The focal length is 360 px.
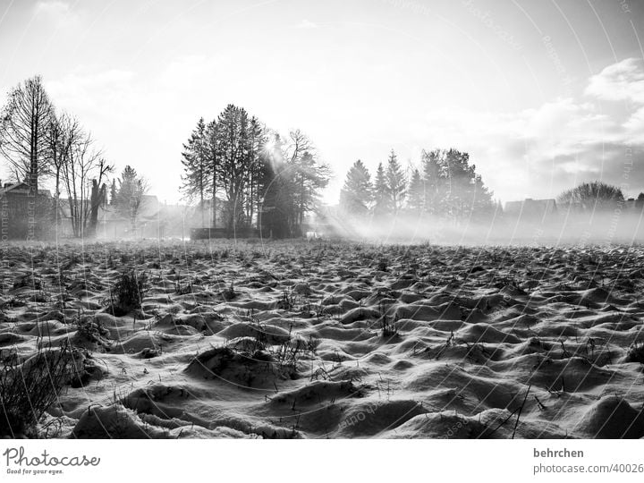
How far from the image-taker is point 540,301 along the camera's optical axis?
498 centimetres

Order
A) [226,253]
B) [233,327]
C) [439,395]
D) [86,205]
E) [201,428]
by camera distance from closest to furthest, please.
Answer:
[201,428] → [439,395] → [233,327] → [226,253] → [86,205]

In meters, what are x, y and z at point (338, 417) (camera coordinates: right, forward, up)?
(0.10, 2.15, -1.06)

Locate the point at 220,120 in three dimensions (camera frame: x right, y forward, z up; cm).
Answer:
(-1060, 3718, 1266)

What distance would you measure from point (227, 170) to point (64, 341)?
35494 mm

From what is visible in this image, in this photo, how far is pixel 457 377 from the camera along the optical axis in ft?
8.61

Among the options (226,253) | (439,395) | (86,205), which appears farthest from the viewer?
(86,205)

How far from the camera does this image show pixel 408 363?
2.95 m

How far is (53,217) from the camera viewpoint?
95.6 feet

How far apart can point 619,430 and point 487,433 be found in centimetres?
76

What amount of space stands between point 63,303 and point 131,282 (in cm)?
85

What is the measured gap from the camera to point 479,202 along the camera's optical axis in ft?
158

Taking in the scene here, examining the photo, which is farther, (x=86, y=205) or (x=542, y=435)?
(x=86, y=205)

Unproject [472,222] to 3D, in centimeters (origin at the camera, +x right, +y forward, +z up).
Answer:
(2001, 4791, 258)

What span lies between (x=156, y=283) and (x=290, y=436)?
537 cm

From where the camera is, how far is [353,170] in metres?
54.5

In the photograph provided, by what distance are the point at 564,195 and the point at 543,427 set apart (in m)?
66.3

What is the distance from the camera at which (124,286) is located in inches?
196

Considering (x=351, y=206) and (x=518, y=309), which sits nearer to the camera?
(x=518, y=309)

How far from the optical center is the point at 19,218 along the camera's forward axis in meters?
26.3

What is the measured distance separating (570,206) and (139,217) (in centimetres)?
6950

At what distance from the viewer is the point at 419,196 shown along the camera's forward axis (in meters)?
50.4

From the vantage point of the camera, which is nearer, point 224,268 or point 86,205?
point 224,268
